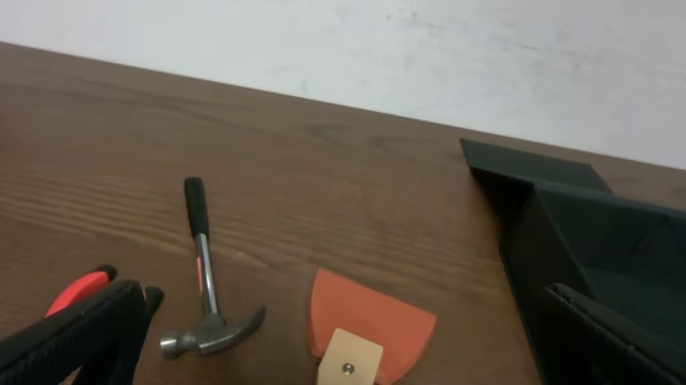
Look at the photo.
<question>Suppose the robot picks up the orange scraper seen at (365, 330), then the hammer seen at (203, 274). Which way does its hand move between the picks, left or right?</question>
<answer>Left.</answer>
<question>Suppose the orange scraper seen at (365, 330) was accidentally set down in the hammer seen at (203, 274)'s spot. To return it, should it go left or right in this view?</question>
<answer>Right.</answer>
